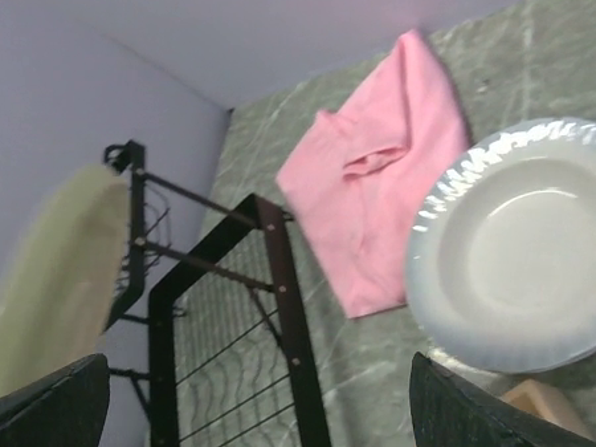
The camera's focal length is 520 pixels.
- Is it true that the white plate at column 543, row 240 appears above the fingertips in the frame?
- Yes.
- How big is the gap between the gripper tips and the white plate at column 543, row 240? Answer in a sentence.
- The gap between the jaw tips and the white plate at column 543, row 240 is about 36.5 cm.
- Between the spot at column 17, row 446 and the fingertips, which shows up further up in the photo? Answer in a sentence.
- The fingertips are further up in the photo.
